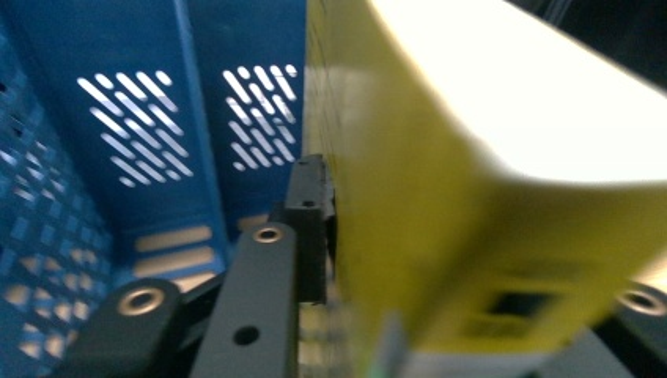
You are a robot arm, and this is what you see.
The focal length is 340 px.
Between the spot at (268, 265) and the spot at (84, 156), the lens is nearest to the spot at (268, 265).
From the lens, the spot at (164, 202) is about 277 mm away.
The actual distance between the spot at (296, 85) and the spot at (197, 46) is close to 70 mm.
Seen from the camera, the spot at (32, 293) lies at a depth of 150 mm.
Measured from the camera, the spot at (296, 85) is 246 mm away.
The range from the camera to the spot at (197, 46) is 209 mm.
In this image, the depth of the spot at (27, 144) is roughly 165 mm.
In the real scene, the spot at (27, 144) and the spot at (268, 265) are separated by 171 mm, point to point.
